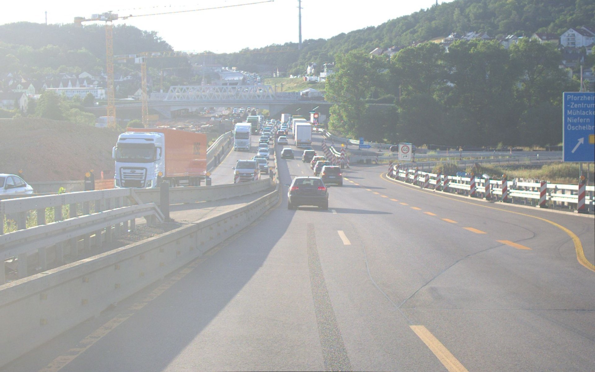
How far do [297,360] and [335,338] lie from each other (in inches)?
55.5

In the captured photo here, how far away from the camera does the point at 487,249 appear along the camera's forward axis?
2295 centimetres

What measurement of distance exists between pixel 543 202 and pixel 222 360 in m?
45.2

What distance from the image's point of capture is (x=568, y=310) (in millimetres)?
12776

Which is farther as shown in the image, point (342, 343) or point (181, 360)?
point (342, 343)

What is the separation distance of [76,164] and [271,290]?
64476mm

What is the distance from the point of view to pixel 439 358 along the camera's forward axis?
30.2 ft

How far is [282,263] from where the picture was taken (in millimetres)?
18540

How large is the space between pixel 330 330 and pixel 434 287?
4509mm

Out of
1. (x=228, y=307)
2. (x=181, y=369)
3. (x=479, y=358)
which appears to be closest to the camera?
(x=181, y=369)

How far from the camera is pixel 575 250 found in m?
23.3

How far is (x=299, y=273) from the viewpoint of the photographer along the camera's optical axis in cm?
1704

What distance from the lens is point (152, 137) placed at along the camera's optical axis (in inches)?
2576

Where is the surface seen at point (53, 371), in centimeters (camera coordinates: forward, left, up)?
(839, 191, -148)

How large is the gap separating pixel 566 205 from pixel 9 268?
123 ft

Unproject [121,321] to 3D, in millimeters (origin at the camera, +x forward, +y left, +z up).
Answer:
(11346, 1863, -1471)

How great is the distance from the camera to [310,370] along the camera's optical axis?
8.63 m

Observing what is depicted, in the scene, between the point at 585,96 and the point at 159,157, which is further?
the point at 159,157

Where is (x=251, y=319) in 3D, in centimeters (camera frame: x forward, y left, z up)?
(1167, 49, -149)

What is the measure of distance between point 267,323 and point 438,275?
20.5 ft

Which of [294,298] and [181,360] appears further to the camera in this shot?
[294,298]

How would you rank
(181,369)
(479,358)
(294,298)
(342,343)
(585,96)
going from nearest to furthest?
1. (181,369)
2. (479,358)
3. (342,343)
4. (294,298)
5. (585,96)

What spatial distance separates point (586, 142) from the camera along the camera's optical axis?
4552cm
